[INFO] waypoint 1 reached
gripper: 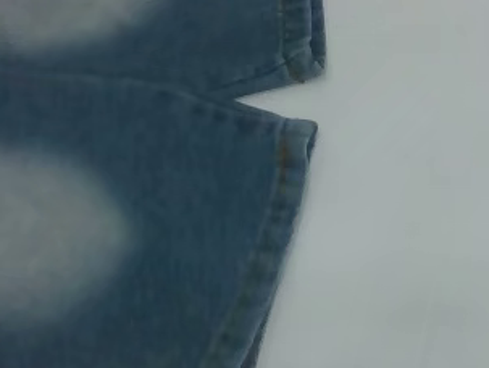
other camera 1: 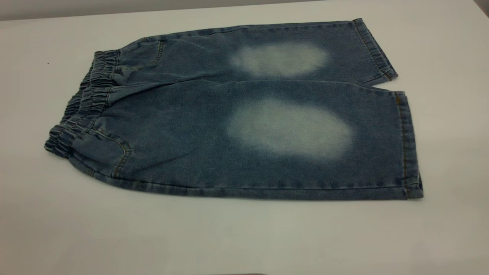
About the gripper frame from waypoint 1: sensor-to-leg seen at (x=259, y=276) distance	47.0 cm
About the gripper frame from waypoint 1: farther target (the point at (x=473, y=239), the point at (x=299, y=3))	the point at (x=299, y=3)
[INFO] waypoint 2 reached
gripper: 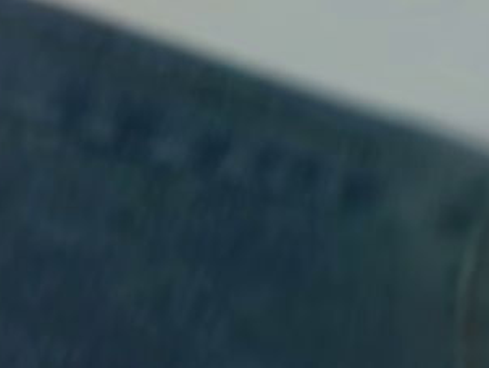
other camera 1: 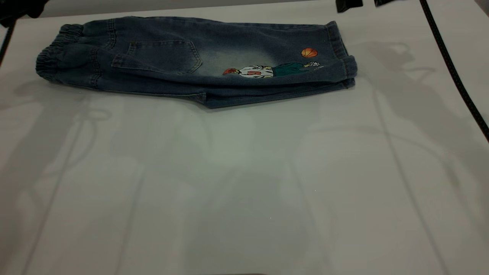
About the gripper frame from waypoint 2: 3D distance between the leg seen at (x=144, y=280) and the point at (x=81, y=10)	8.2 cm
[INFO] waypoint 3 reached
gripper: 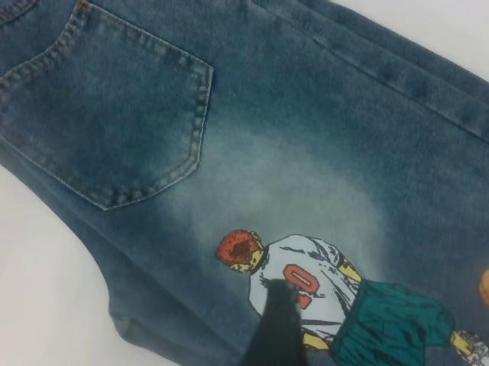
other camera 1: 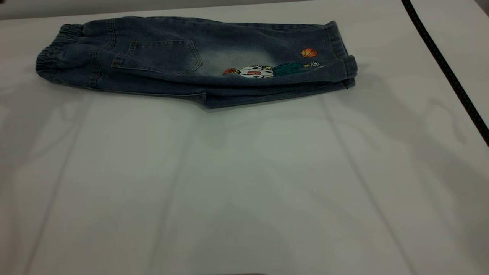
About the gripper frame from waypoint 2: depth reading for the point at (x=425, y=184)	24.3 cm
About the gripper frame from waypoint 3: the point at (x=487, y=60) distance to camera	28.0 cm
